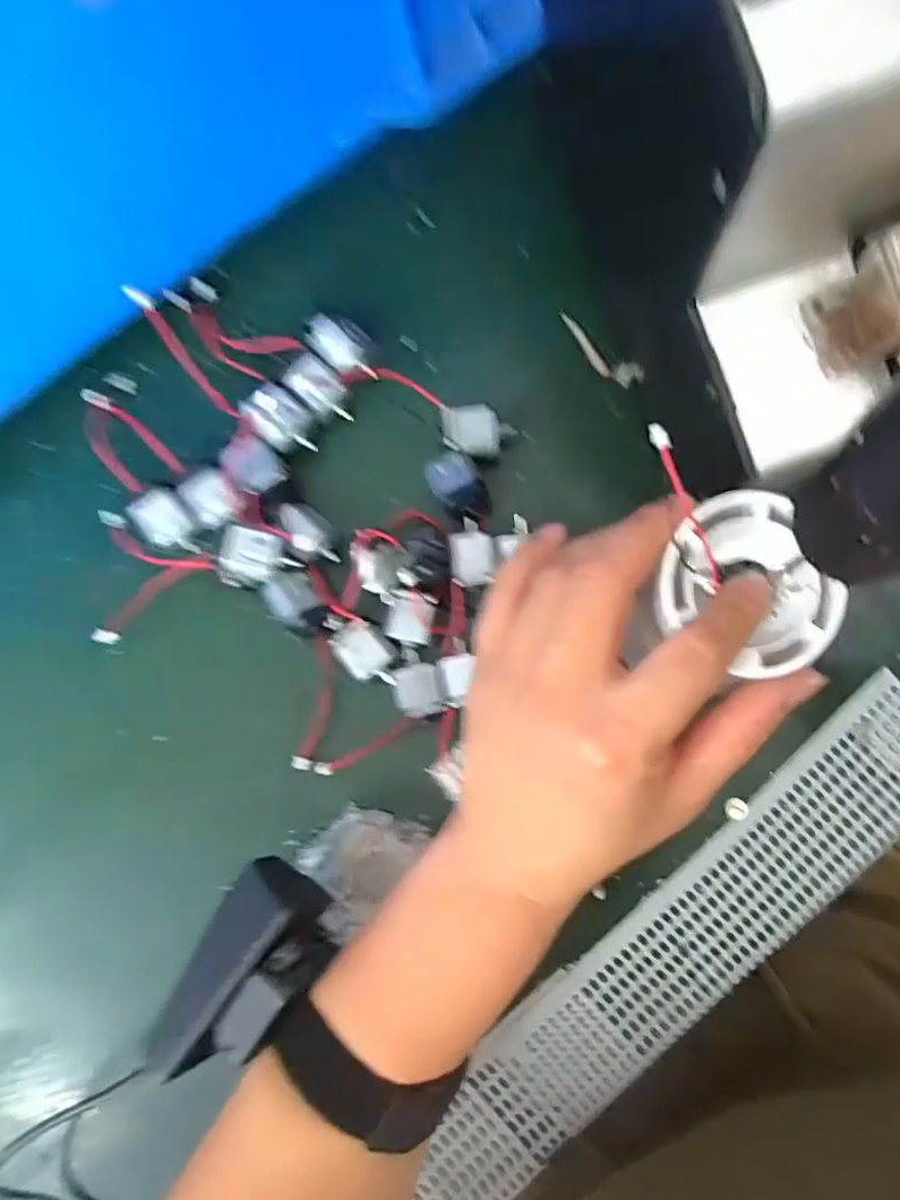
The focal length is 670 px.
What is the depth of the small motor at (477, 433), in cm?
27.3
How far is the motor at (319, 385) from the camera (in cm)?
26.5
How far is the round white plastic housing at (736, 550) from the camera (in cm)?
20.3
